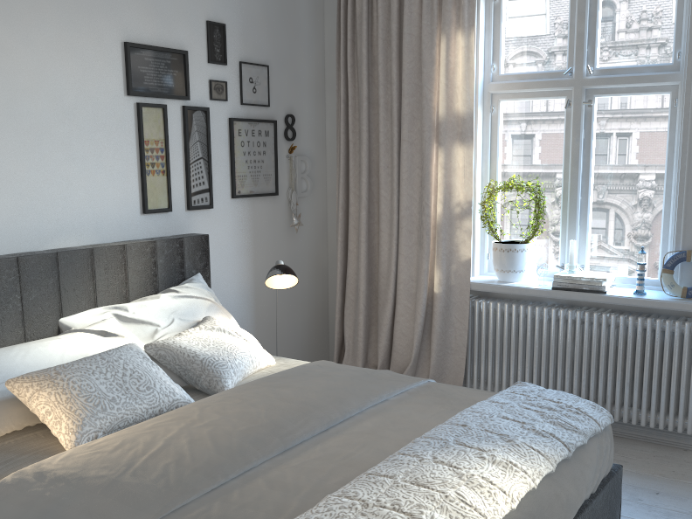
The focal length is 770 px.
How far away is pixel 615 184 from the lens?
155 inches

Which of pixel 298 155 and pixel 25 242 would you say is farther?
pixel 298 155

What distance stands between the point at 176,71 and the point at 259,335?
4.90 ft

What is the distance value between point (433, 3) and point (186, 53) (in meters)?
1.27

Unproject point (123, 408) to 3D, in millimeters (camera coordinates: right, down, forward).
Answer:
(-721, 484, 2525)

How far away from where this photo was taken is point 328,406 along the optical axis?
8.46ft

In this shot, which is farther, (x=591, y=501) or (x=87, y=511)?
(x=591, y=501)

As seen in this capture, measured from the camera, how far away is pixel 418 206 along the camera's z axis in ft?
13.8

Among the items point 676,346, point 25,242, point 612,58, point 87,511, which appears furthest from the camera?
point 612,58

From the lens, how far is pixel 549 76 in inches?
159

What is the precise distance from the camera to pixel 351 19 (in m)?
4.31

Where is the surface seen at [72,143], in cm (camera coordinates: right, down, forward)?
(-115, -48, 335)

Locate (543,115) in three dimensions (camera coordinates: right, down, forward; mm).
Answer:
(1049, -760, 4110)

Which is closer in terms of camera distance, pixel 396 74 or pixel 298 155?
pixel 396 74

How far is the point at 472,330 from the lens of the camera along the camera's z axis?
4.23m

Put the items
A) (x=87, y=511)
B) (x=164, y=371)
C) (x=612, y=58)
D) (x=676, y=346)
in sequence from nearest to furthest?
(x=87, y=511), (x=164, y=371), (x=676, y=346), (x=612, y=58)

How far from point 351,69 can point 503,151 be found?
954 millimetres

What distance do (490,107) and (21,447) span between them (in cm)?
292

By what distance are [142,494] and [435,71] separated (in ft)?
9.07

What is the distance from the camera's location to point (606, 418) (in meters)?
2.56

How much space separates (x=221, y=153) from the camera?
4.07 m

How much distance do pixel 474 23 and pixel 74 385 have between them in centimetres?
279

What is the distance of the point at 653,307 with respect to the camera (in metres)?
3.58
